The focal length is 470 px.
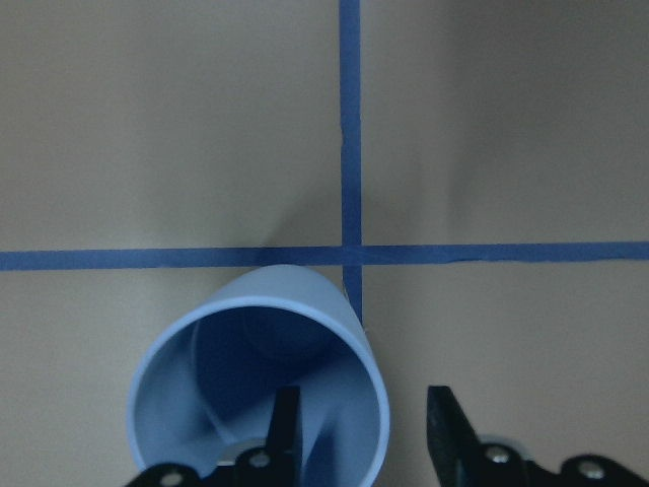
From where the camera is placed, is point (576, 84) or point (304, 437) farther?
point (576, 84)

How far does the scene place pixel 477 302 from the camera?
24.5 centimetres

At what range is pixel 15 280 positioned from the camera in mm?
244

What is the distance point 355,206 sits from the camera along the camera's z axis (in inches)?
9.32

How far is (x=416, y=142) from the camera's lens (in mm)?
232

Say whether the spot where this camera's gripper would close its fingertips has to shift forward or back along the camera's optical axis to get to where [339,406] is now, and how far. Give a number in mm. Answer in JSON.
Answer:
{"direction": "forward", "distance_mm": 28}

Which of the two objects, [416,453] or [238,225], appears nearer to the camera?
[416,453]

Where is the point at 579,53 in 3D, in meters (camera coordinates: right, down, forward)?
(0.122, -0.093, 0.226)

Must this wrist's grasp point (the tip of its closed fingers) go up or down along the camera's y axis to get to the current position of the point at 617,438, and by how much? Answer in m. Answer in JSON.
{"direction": "down", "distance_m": 0.048}

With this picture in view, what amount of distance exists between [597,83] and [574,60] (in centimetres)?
1.6

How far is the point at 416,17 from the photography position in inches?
8.83

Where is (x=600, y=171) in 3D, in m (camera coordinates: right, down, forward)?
(0.137, -0.037, 0.234)

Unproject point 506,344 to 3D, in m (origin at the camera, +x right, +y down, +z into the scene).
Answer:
(0.095, 0.052, 0.248)

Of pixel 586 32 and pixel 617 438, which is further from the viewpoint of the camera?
pixel 617 438

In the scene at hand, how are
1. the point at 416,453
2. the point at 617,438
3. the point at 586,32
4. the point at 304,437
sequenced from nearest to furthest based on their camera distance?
1. the point at 416,453
2. the point at 304,437
3. the point at 586,32
4. the point at 617,438

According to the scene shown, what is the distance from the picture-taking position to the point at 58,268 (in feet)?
0.80

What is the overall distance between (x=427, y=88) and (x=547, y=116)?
0.198 feet

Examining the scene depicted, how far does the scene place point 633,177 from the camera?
0.23 m

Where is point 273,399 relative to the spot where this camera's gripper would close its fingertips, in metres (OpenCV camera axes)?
(-0.037, 0.013, 0.055)

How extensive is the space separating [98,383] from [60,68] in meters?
0.16

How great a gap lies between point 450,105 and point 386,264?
0.09 m

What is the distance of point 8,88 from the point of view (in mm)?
229

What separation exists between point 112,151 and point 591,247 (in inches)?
9.70

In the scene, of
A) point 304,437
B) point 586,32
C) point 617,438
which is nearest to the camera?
point 304,437

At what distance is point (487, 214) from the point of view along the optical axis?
0.779ft

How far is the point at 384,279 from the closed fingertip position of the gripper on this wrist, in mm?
94

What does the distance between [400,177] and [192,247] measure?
11.1 centimetres
